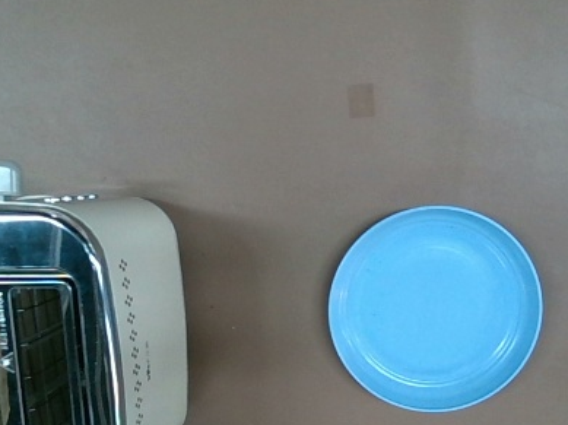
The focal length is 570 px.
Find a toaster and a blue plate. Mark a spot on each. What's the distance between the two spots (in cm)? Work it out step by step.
Toaster: pixel (75, 273), depth ≈ 37.4 cm
Blue plate: pixel (435, 307), depth ≈ 54.6 cm
Difference across the image ≈ 27.6 cm
Depth difference = 54.6 - 37.4 = 17.2 cm
Total distance = √(difference across the image² + depth difference²) = √(27.6² + 17.2²) = 32.5 cm
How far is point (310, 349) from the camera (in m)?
0.56
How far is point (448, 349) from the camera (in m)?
0.55
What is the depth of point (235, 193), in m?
0.54
